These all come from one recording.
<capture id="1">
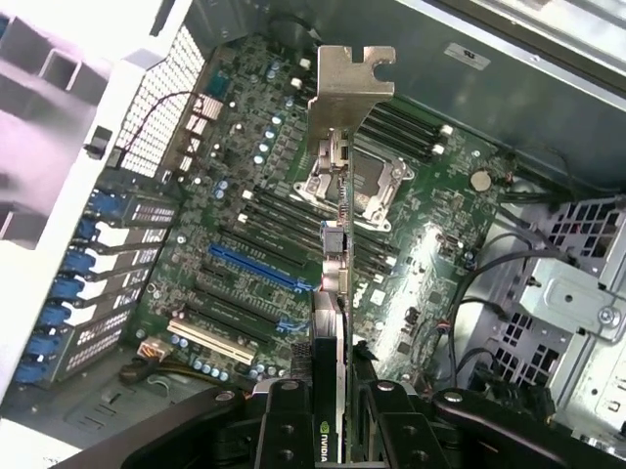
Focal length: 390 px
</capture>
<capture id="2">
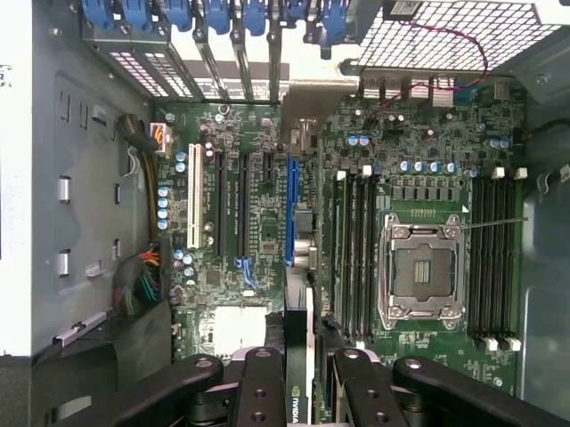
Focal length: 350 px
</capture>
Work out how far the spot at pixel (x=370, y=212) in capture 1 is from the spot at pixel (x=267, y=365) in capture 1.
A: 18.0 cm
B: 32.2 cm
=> A
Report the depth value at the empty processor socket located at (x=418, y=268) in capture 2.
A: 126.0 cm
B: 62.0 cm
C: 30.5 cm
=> C
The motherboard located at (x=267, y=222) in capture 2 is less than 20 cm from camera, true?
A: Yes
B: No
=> B
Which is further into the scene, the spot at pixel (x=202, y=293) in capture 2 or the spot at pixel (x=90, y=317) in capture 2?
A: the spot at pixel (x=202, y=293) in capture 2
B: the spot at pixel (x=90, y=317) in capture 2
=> A
